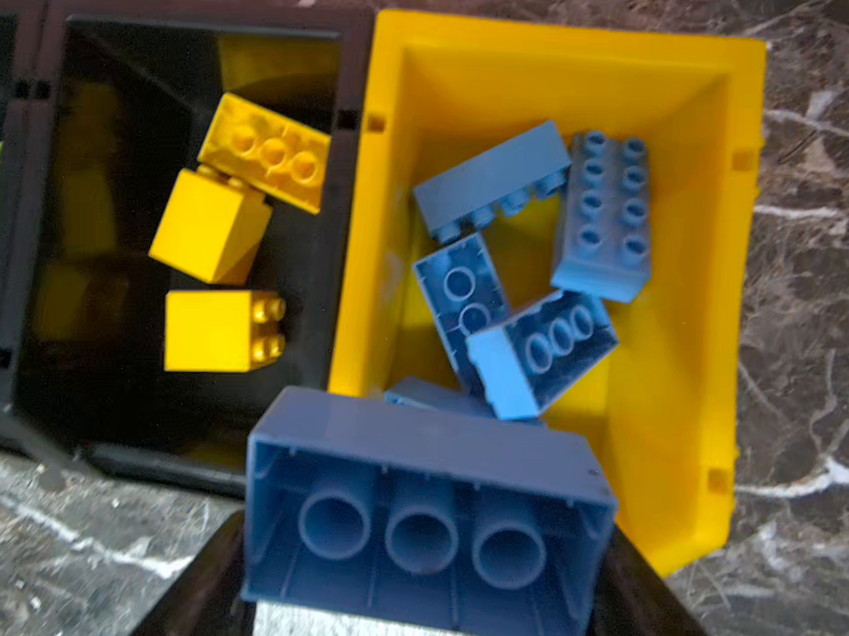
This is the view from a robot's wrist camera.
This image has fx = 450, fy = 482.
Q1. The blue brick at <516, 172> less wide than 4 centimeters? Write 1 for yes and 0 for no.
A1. 1

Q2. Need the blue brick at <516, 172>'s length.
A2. 6.3 centimeters

